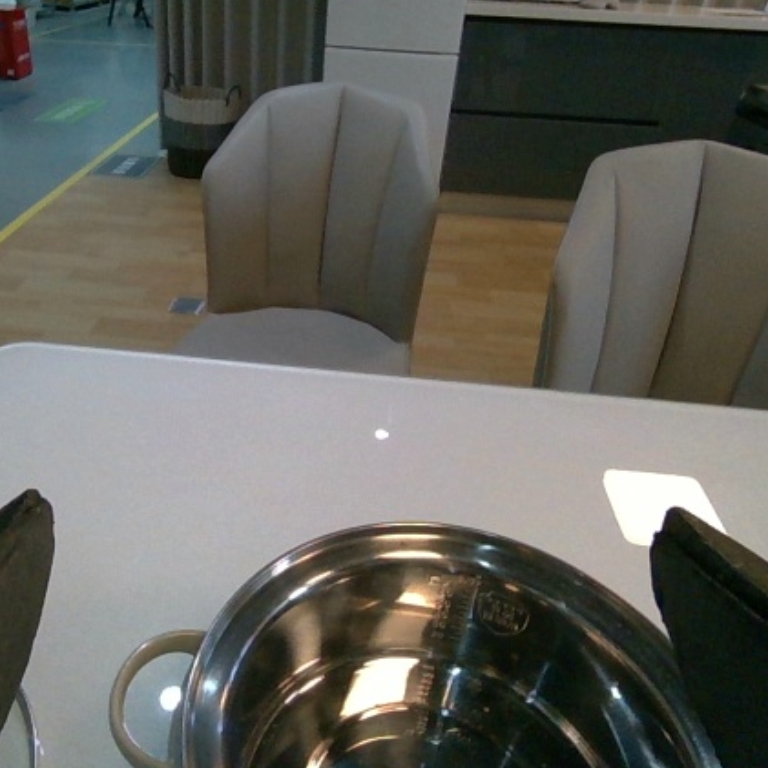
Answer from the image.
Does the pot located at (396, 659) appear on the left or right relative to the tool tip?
right
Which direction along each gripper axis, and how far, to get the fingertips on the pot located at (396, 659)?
56 mm to the right, 279 mm down, 197 mm forward
